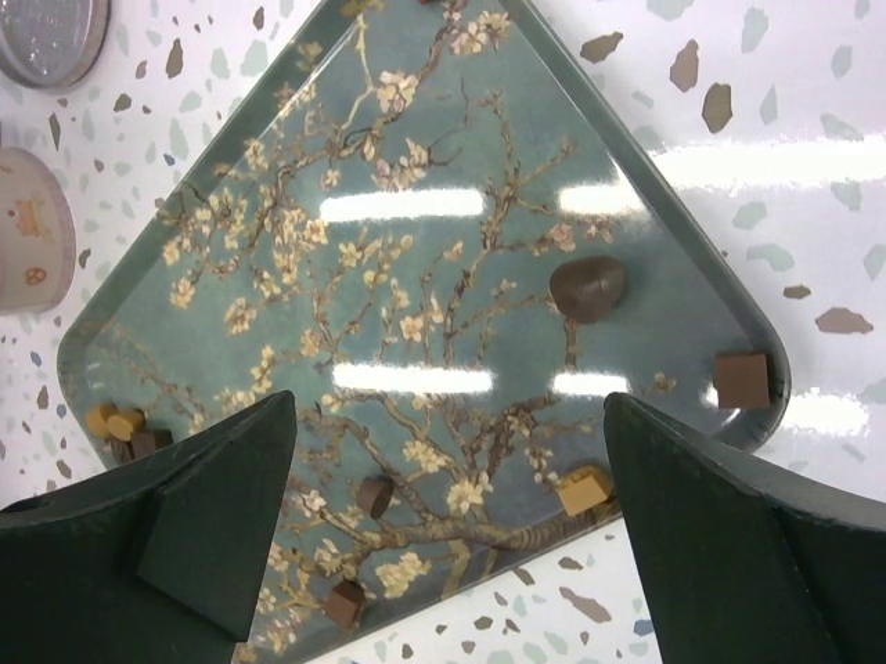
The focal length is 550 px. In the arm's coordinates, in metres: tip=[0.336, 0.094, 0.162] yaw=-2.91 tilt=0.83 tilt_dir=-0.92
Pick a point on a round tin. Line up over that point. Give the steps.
Round tin: at (50, 38)
Going straight down, the gripper lands at: (566, 339)
Offset right in the picture ~ -0.379 m
Offset up in the picture ~ 0.202 m
Picture right, in the arm's axes = (cos(yaw), sin(yaw)) = (cos(-2.91), sin(-2.91)) = (-0.973, -0.230)
Picture up, in the arm's axes = (-sin(yaw), cos(yaw)) = (0.230, -0.973)
Move = offset right * picture right + offset up * picture up = -0.379 * (-0.973, -0.230) + 0.202 * (0.230, -0.973) = (0.415, -0.109) m
Goal = tip + move = (0.336, 0.094) + (0.415, -0.109) = (0.751, -0.015) m
Length of the move = sqrt(0.415**2 + (-0.109)**2) = 0.429 m
Already lined up (within 0.02 m)? 0.429 >= 0.02, so no
